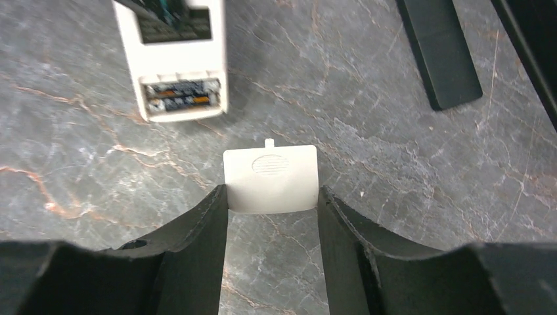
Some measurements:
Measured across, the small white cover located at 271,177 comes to 5 cm.
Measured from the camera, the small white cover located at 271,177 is 15 cm away.
